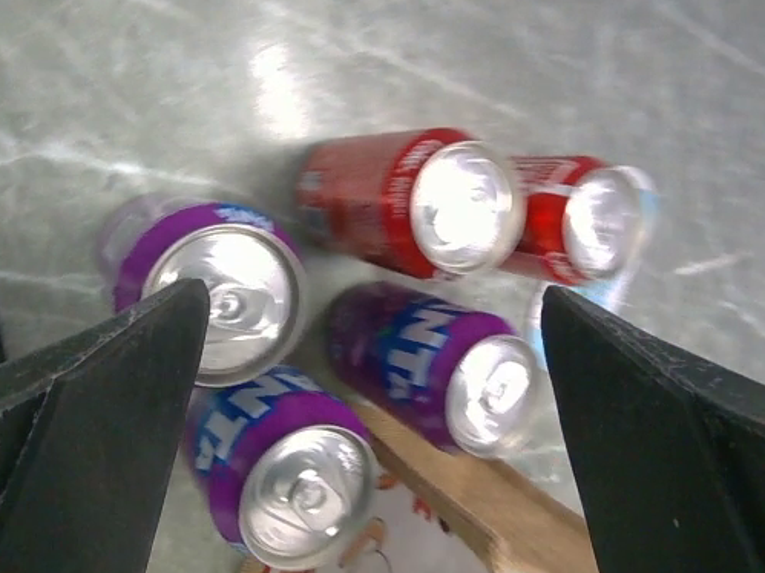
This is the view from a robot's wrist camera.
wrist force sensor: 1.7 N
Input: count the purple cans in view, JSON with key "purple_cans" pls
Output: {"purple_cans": 3}
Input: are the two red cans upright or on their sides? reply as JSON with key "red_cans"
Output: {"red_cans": "on their sides"}
Input: Could you tell me how far to the left or right the spot @ <462, 507> is from the fingers? Answer in a sentence.
Output: The left-right offset of the spot @ <462, 507> with respect to the end effector is 1.2 inches to the right.
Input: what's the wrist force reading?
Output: The wrist force sensor reads 1.7 N.
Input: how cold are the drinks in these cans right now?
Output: Can't tell their temperature from a photo.
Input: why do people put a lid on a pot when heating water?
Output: The lid traps heat and steam, so the water boils sooner.
Input: What's the z-distance of the spot @ <462, 507> from the camera? Answer in a sentence.
Output: The distance from the camera to the spot @ <462, 507> comes out to 9.1 inches.
